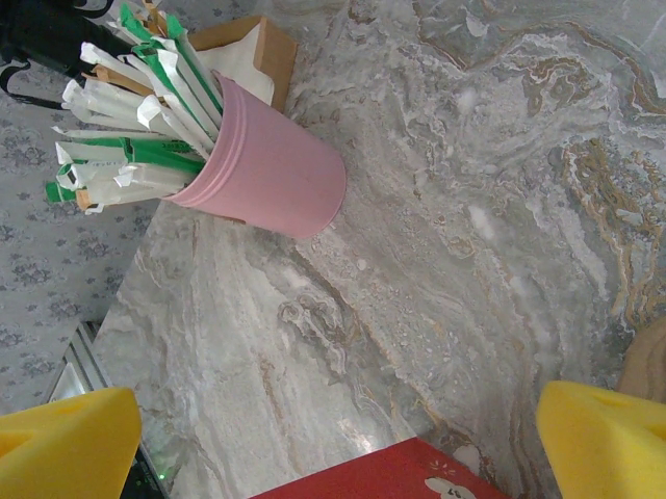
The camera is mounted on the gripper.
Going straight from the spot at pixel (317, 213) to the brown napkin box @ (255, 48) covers 21.2 cm.
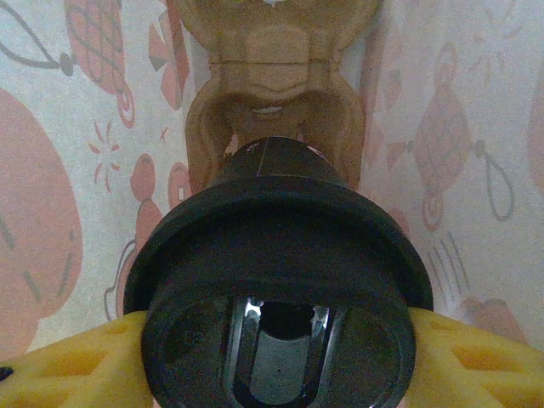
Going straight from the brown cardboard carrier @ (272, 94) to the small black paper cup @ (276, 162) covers 7.3 cm.
